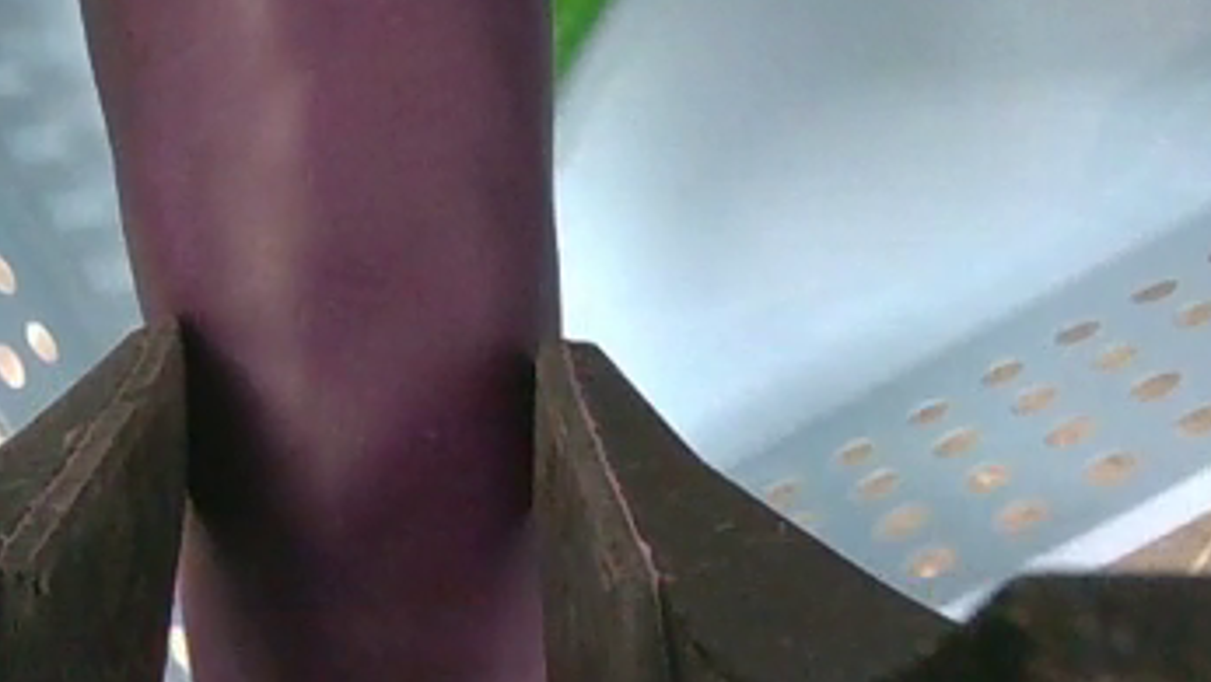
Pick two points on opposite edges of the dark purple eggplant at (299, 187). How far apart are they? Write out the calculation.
Real span ≈ 4.3 cm
Edge pixels: (125, 210), (552, 156)
Apparent span = √((552 - 125)² + (210 - 156)²) = 430 px
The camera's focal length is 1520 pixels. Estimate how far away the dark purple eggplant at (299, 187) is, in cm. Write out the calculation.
Depth = focal length · real span / apparent span = 1520 · 4.3 / 430 = 15.2 cm
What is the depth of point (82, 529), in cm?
10.0
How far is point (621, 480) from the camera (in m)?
0.10
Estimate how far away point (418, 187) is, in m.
0.14
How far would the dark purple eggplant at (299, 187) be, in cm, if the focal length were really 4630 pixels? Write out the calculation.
Depth = focal length · real span / apparent span = 4630 · 4.3 / 430 = 46.3 cm
